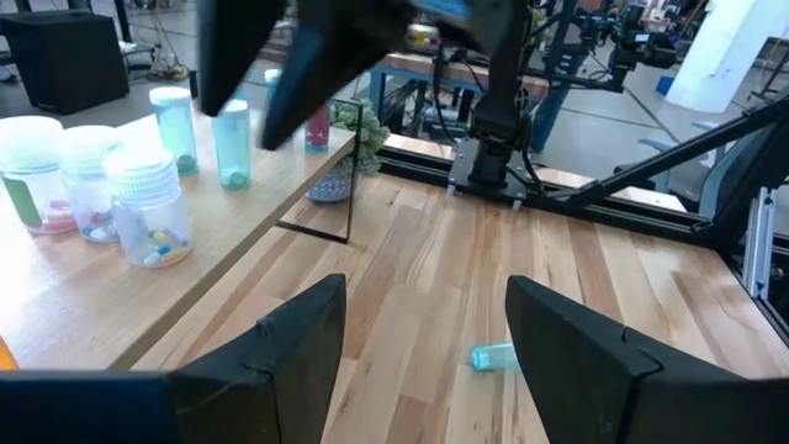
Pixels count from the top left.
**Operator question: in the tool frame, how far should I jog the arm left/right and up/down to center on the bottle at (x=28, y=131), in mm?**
left 205 mm; up 31 mm

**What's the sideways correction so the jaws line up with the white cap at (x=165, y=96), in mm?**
left 176 mm

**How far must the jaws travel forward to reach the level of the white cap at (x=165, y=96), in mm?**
199 mm

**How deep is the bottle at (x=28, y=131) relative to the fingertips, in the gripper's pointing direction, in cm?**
11.6 cm

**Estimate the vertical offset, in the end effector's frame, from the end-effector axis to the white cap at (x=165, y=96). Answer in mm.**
up 45 mm

